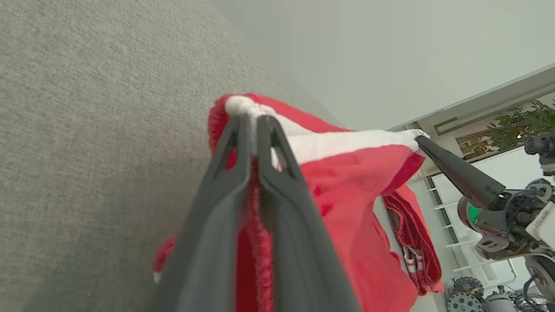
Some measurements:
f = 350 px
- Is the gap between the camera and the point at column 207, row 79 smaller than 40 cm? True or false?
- true
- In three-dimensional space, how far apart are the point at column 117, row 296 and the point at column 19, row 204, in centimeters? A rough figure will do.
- 5 cm
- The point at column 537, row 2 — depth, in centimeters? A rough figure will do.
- 79 cm
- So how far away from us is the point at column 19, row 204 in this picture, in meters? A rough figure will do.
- 0.11 m
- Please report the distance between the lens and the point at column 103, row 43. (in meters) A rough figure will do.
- 0.16 m
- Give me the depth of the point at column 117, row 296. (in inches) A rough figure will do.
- 5 in
